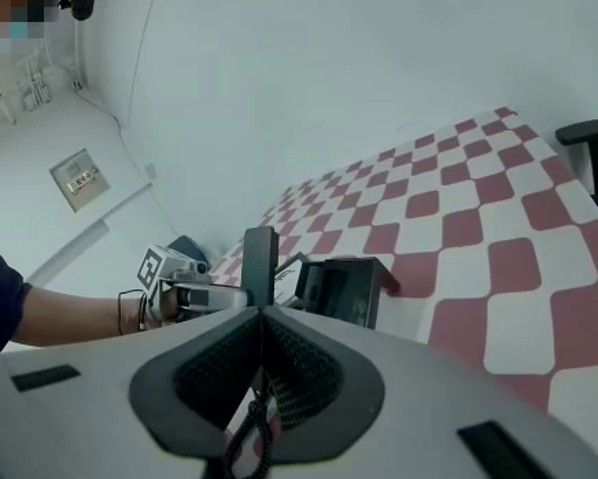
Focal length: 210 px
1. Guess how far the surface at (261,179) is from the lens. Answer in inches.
approximately 45.5 inches
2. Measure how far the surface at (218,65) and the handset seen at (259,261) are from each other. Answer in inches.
approximately 40.3 inches
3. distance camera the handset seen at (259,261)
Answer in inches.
approximately 9.8 inches
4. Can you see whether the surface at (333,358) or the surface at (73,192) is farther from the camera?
the surface at (73,192)
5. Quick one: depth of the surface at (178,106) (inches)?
approximately 40.1 inches
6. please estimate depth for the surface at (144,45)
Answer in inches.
approximately 29.3 inches
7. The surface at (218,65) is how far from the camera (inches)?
approximately 28.5 inches
